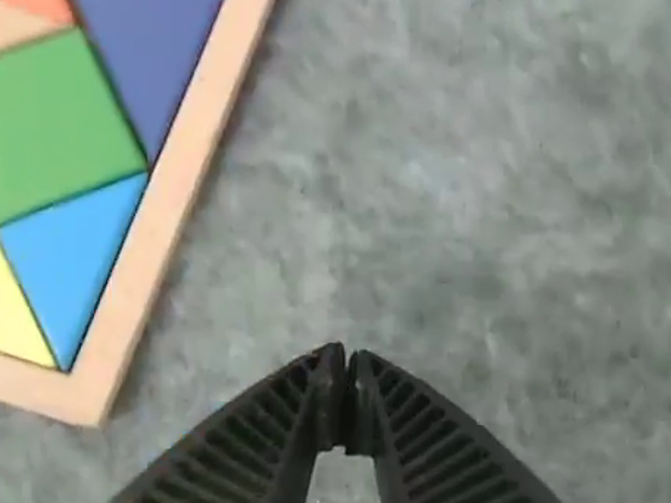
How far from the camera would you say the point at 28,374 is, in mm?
About 154 mm from the camera.
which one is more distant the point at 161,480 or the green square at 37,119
My answer is the green square at 37,119.
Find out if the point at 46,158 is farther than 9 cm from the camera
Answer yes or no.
Yes.
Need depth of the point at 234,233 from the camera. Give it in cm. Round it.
Depth: 17 cm.
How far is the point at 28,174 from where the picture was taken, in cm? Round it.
I'd estimate 16 cm.
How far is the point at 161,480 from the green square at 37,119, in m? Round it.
The distance is about 0.10 m.
